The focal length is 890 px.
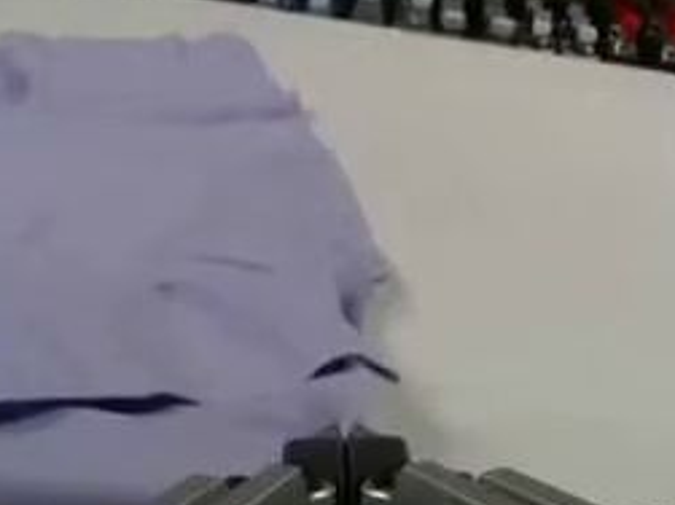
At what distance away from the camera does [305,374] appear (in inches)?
11.68

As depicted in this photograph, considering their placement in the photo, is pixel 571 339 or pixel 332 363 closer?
pixel 332 363

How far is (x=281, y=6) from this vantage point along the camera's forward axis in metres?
1.469

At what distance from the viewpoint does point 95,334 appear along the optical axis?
0.997ft

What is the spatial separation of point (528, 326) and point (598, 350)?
0.030 metres

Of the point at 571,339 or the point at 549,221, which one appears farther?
the point at 549,221

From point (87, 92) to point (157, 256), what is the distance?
0.545ft

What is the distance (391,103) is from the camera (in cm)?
55.3

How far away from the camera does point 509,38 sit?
4.758ft

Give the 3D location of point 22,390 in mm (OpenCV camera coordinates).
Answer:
(-95, 42, 269)

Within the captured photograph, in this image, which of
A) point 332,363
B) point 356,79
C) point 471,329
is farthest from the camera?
point 356,79

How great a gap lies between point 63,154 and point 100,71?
0.317ft

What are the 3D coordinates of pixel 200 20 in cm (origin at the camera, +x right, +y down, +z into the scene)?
(-9.3, -15.8, 62.7)

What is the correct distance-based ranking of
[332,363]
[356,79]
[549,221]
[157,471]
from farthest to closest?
1. [356,79]
2. [549,221]
3. [332,363]
4. [157,471]

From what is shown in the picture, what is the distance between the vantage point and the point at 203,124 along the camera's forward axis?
0.468 m

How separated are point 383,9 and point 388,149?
104.5cm

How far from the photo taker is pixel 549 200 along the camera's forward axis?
47.2 cm

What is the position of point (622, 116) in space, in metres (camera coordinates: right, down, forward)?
(0.186, -0.088, 0.582)

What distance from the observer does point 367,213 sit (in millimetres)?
436

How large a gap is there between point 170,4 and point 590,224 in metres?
0.350

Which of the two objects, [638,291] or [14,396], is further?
[638,291]

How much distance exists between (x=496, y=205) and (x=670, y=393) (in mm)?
147

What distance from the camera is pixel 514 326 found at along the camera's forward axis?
1.220 ft
